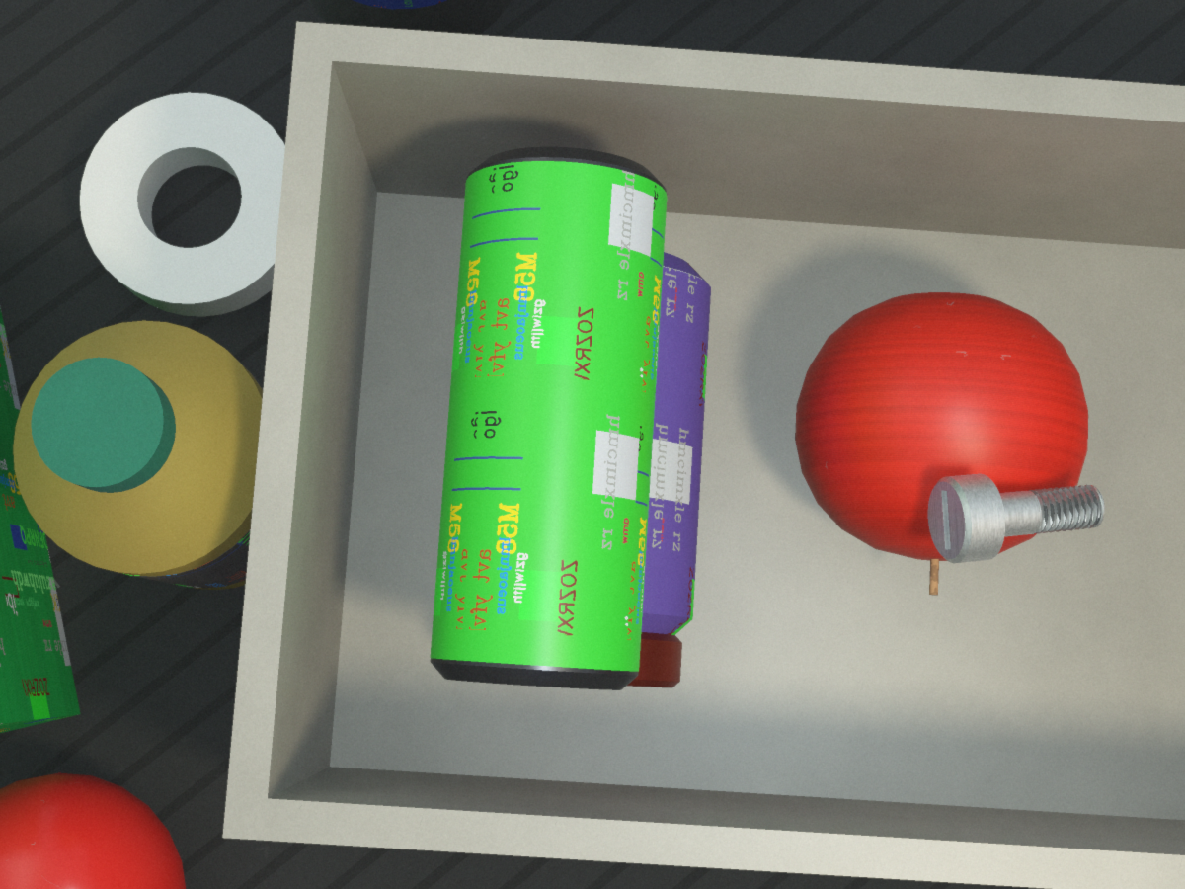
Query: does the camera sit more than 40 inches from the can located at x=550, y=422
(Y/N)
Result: N
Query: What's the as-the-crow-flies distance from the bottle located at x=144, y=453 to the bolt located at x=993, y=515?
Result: 8.3 inches
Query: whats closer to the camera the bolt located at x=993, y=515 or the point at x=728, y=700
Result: the bolt located at x=993, y=515
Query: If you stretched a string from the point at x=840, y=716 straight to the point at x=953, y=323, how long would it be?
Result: 5.3 inches
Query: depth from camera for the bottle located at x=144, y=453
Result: 14.9 inches
